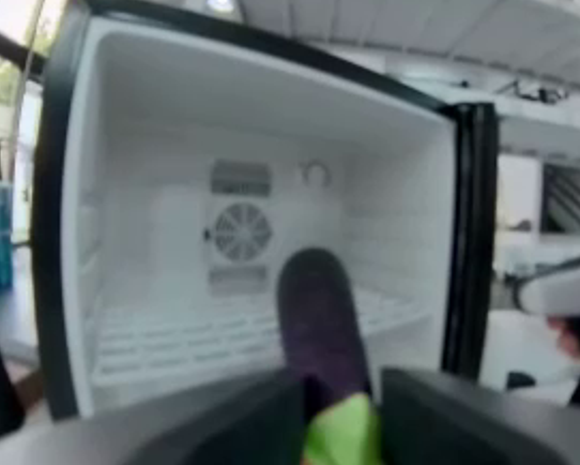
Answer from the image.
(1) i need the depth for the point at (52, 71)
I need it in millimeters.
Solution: About 167mm.
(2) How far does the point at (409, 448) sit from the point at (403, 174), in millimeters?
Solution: Just about 375mm.
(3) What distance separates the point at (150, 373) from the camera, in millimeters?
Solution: The point at (150, 373) sits about 220mm away.
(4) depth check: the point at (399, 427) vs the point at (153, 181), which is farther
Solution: The point at (153, 181).
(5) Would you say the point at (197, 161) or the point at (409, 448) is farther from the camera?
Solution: The point at (197, 161) is further.
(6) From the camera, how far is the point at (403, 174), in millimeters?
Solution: About 408mm.
